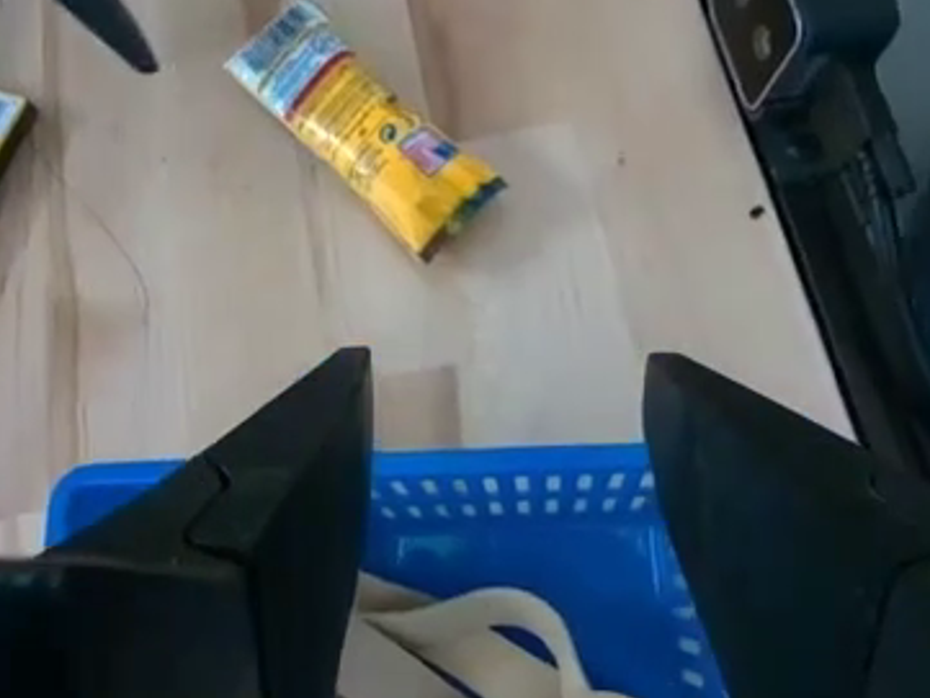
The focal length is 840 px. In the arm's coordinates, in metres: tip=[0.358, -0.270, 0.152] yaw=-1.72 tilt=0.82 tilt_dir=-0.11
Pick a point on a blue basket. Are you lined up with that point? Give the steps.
Blue basket: pixel (534, 518)
Spot straight below the gripper: (491, 537)
Offset right in the image ≈ 0.011 m
Offset up in the image ≈ 0.004 m
Image right, in the arm's axes = (cos(yaw), sin(yaw)) = (cos(-1.72), sin(-1.72)) = (-0.149, -0.989)
Image up, in the arm's axes = (-sin(yaw), cos(yaw)) = (0.989, -0.149)
Move = offset right * image right + offset up * image up = 0.011 * (-0.149, -0.989) + 0.004 * (0.989, -0.149) = (0.002, -0.011) m
Target = tip + move = (0.358, -0.270) + (0.002, -0.011) = (0.360, -0.281) m
Length of the move = sqrt(0.002^2 + (-0.011)^2) = 0.011 m
Lined up (within 0.02 m)? 0.011 < 0.02, so yes
